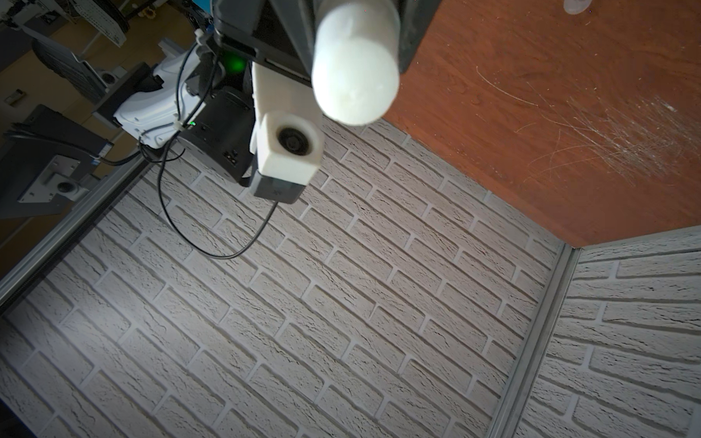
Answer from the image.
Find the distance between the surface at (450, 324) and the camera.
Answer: Approximately 62.3 centimetres.
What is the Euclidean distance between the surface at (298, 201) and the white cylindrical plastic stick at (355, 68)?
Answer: Approximately 62.1 centimetres.
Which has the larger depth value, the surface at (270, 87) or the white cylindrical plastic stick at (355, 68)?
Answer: The surface at (270, 87).
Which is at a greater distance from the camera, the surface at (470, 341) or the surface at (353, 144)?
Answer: The surface at (353, 144).
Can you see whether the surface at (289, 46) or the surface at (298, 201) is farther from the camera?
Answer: The surface at (298, 201).
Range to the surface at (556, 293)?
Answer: Approximately 63.2 centimetres.
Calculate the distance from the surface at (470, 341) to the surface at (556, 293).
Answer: Approximately 24.3 centimetres.
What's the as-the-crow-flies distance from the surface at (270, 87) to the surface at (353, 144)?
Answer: Approximately 57.3 centimetres.
